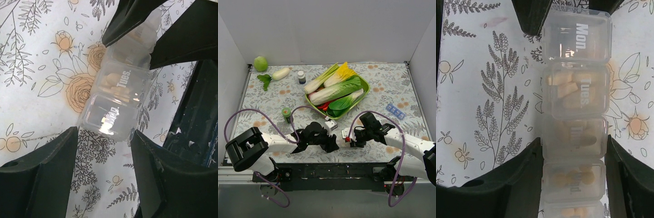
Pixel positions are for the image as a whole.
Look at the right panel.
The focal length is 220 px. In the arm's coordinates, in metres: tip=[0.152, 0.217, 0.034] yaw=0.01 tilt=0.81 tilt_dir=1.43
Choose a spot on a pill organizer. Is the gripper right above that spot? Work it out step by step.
Pill organizer: pixel (576, 98)
Spot straight below the gripper: (575, 142)
Gap right in the picture: about -0.003 m
Gap up in the picture: about 0.030 m
Picture right, in the arm's axes = (cos(yaw), sin(yaw)) = (cos(0.01), sin(0.01)) = (1.000, 0.010)
Picture up, in the arm's axes = (-sin(yaw), cos(yaw)) = (-0.010, 1.000)
Move = gap right * picture right + gap up * picture up = -0.003 * (1.000, 0.010) + 0.030 * (-0.010, 1.000) = (-0.003, 0.030) m
New position = tip + move = (0.152, 0.217) + (-0.003, 0.030) = (0.149, 0.247) m
Length of the move = sqrt((-0.003)^2 + 0.030^2) = 0.030 m
Lined up (within 0.02 m)? 0.030 >= 0.02, so no
